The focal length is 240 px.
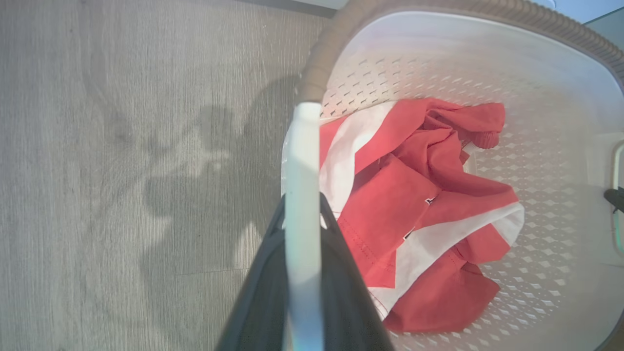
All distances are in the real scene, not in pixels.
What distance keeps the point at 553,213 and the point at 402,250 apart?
0.17m

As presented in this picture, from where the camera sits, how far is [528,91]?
0.19 meters

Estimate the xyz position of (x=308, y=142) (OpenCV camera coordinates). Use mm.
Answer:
(-1, -9, 85)

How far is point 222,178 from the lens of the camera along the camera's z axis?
0.30 metres

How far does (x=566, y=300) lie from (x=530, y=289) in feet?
0.09

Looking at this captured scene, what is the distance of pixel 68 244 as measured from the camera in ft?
0.82

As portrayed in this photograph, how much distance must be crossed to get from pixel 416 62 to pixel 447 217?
11.6 cm

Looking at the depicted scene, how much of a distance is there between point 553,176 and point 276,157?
29.6 cm

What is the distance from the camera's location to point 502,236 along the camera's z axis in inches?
7.19

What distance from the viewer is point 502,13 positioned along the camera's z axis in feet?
0.40

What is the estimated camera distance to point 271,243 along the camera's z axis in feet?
0.24

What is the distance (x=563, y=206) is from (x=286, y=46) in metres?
0.36

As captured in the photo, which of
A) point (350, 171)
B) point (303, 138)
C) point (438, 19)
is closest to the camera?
point (303, 138)

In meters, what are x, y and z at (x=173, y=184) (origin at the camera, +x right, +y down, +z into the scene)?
(-0.162, 0.018, 0.281)

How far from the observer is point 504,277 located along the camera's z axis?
23.3 centimetres

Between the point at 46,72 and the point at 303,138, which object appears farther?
the point at 46,72

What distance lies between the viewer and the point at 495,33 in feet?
0.43

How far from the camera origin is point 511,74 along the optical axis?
0.18 metres

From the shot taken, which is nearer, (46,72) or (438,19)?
(438,19)

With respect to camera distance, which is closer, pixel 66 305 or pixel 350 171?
pixel 350 171

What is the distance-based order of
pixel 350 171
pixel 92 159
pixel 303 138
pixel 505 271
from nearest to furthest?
pixel 303 138 < pixel 350 171 < pixel 505 271 < pixel 92 159

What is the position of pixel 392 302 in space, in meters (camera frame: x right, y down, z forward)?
(0.066, 0.107, 0.188)

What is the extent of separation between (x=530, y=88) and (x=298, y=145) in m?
0.22
